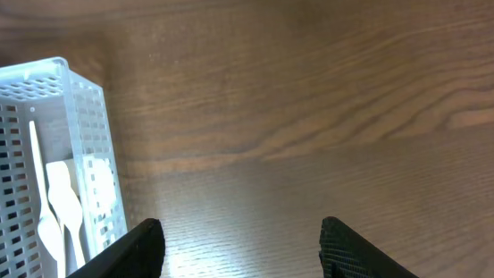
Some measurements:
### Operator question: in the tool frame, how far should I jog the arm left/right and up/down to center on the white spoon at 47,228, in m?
Left by 0.224m, then down by 0.170m.

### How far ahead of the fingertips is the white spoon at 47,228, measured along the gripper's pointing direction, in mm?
188mm.

